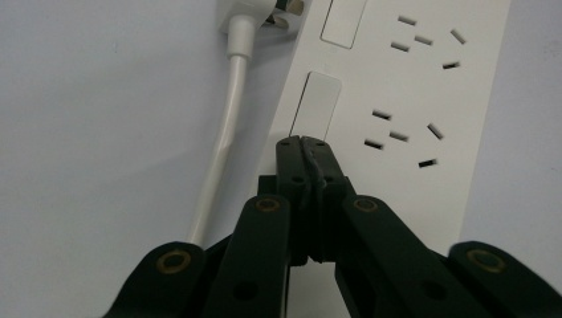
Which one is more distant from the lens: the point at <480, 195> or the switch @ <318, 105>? The point at <480, 195> is further away.
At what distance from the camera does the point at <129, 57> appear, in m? 0.139 m from the camera.
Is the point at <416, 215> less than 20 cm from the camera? yes
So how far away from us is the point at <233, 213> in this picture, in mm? 132 mm, roughly.
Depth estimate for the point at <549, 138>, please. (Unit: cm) About 14.4 cm.
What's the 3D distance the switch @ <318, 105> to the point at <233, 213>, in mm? Roughly 62 mm in a straight line.
